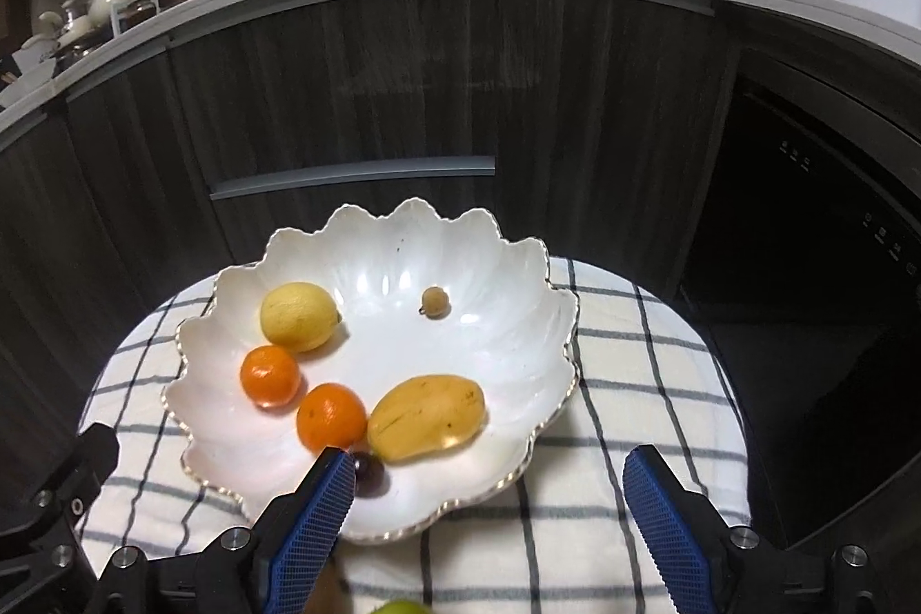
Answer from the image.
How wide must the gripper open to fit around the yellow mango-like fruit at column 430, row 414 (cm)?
4.7 cm.

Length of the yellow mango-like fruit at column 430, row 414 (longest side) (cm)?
7.4 cm.

